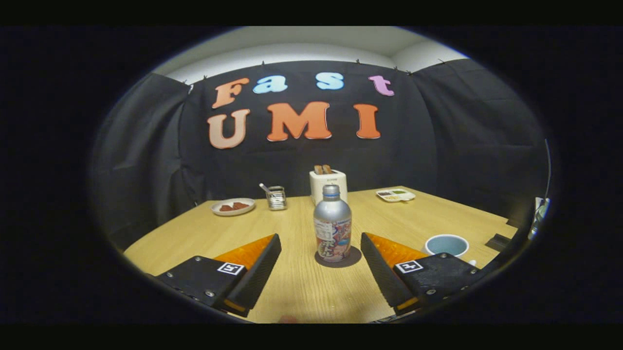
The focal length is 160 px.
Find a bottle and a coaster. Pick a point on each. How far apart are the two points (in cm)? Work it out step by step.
Bottle: at (332, 224), depth ≈ 22.5 cm
Coaster: at (357, 255), depth ≈ 26.0 cm
Offset in the image plane ≈ 10.1 cm
Depth offset = 26.0 - 22.5 = 3.5 cm
Total distance = √(offset in the image plane² + depth offset²) = √(10.1² + 3.5²) = 10.7 cm
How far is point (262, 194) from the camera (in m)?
0.791
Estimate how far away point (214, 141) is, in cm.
71.1
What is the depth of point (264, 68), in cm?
64.1
